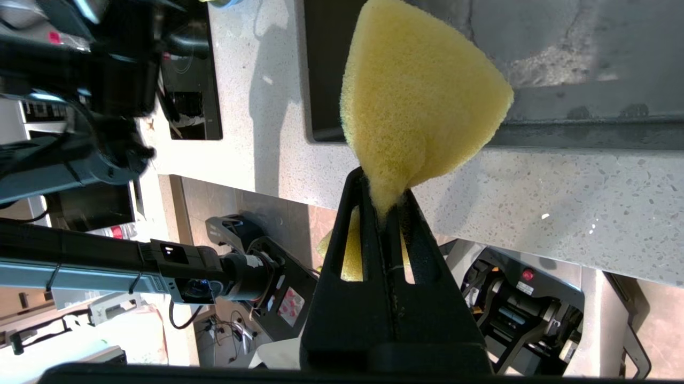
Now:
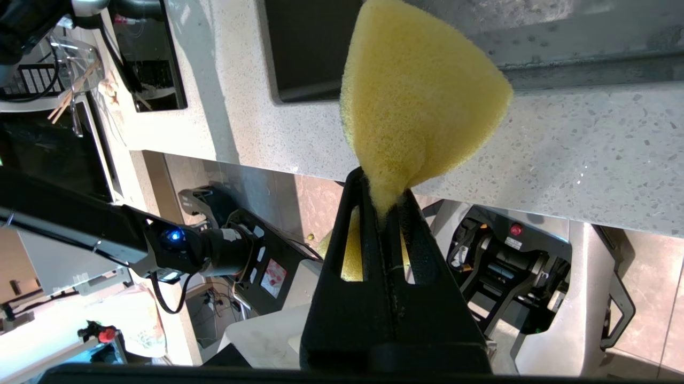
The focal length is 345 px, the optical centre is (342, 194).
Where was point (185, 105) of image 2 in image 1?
[220, 137]
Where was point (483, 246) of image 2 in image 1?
[494, 289]
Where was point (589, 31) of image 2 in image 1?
[600, 96]
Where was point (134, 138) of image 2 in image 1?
[164, 163]
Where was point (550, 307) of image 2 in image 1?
[562, 357]
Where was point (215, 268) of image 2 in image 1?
[237, 292]
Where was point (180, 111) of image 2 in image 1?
[214, 141]
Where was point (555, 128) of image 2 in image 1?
[569, 183]
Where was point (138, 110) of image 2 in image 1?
[172, 137]
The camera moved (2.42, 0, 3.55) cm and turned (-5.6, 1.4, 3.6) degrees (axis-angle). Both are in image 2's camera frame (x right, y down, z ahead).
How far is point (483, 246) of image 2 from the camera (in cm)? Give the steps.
In image 1: (494, 289)
Lens distortion: small
Corrected for the turn = (494, 289) rotated by (5.6, -1.4, -3.6) degrees = (486, 244)
Shift in x = 486 − 483 = 3 px, too small to triangulate
Depth ≈ 104.0 cm
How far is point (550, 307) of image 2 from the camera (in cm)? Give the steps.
In image 1: (562, 357)
Lens distortion: small
Corrected for the turn = (562, 357) rotated by (5.6, -1.4, -3.6) degrees = (551, 303)
Shift in y = 303 − 307 = -4 px, too small to triangulate
Depth ≈ 96.9 cm
